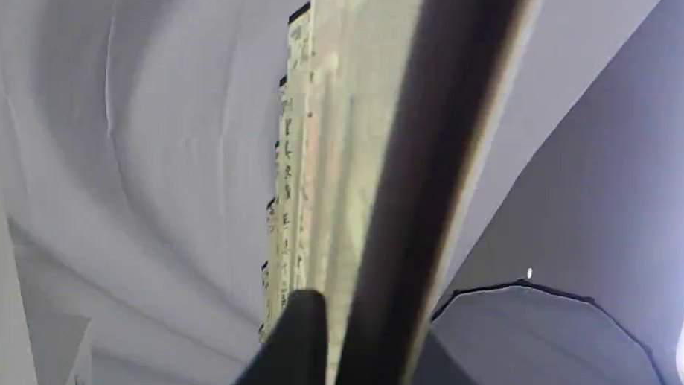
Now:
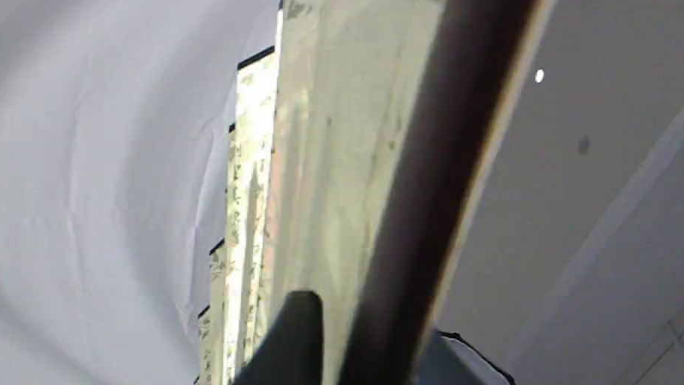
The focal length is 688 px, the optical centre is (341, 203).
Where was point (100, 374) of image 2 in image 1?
[233, 300]
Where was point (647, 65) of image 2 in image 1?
out of view
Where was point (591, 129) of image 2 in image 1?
out of view
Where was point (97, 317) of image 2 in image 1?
[237, 244]
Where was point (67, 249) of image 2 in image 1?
[215, 173]
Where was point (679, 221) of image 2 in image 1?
out of view
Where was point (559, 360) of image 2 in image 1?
out of view
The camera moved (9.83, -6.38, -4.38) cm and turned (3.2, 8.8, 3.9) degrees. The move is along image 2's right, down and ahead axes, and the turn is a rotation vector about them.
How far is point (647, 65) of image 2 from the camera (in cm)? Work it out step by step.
Same point in image 1: out of view, so can't triangulate
Estimated depth ≈ 303.1 cm
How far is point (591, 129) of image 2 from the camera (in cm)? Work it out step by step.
Same point in image 1: out of view, so can't triangulate
Estimated depth ≈ 323.0 cm
